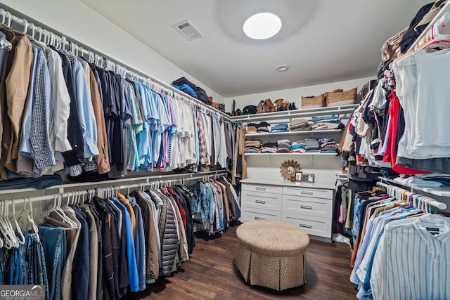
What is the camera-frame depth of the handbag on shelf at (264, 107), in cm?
340.2
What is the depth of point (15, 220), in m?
1.043
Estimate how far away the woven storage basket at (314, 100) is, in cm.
301.8
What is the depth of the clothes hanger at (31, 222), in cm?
110.6
